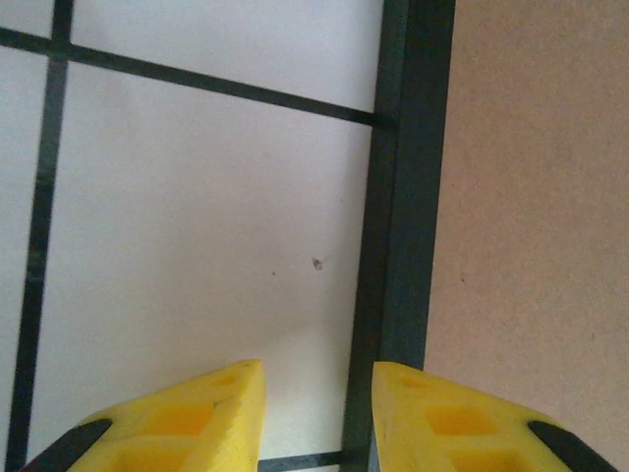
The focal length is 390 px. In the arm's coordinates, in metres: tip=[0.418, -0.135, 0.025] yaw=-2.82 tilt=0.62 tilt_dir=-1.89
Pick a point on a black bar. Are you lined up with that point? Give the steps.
Black bar: pixel (416, 36)
Where the gripper would land, going straight down: (297, 363)
Gap right in the picture ≈ 0.030 m
Gap up in the picture ≈ 0.091 m
Picture right, in the arm's axes = (cos(yaw), sin(yaw)) = (cos(-2.82), sin(-2.82)) = (-0.949, -0.316)
Picture up, in the arm's axes = (-sin(yaw), cos(yaw)) = (0.316, -0.949)
Move = gap right · picture right + gap up · picture up = 0.030 · (-0.949, -0.316) + 0.091 · (0.316, -0.949) = (0.000, -0.096) m
Target = tip + move = (0.418, -0.135) + (0.000, -0.096) = (0.418, -0.231) m
Length of the move = √(0.000² + (-0.096)²) = 0.096 m
Lined up (within 0.02 m)? 0.096 ≥ 0.02, so no
